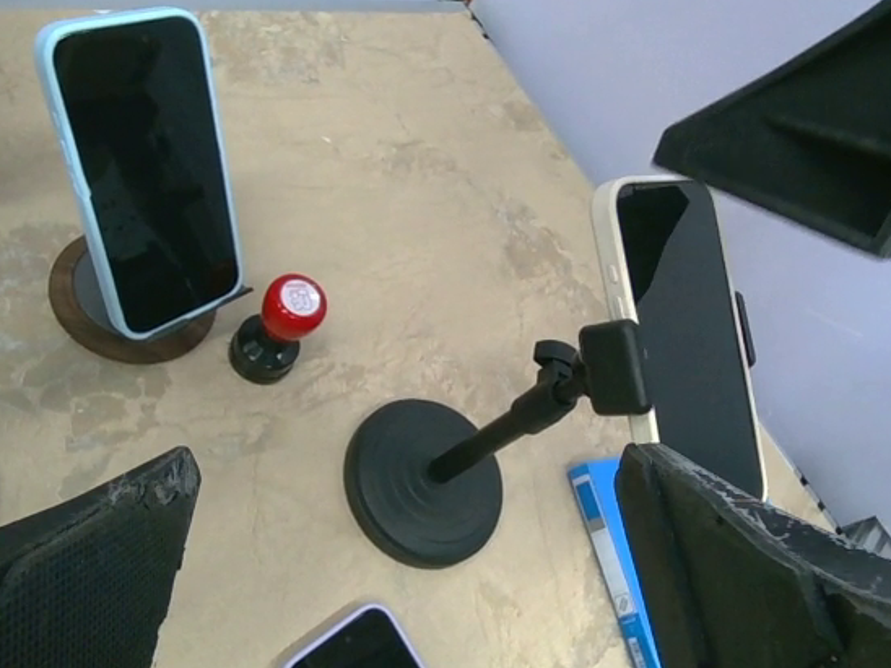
Tell me how wide the phone located at (124, 69) is. Use a full sentence. The breadth of the phone located at (124, 69) is about 73 mm.
The phone located at (124, 69): how long? Use a full sentence. The span of the phone located at (124, 69) along its longest direction is 149 mm.
Which one's nearer, the black clamp stand located at (420, 470) or the phone located at (124, 69)? Use a full sentence. Between the phone located at (124, 69) and the black clamp stand located at (420, 470), the nearer to the camera turns out to be the phone.
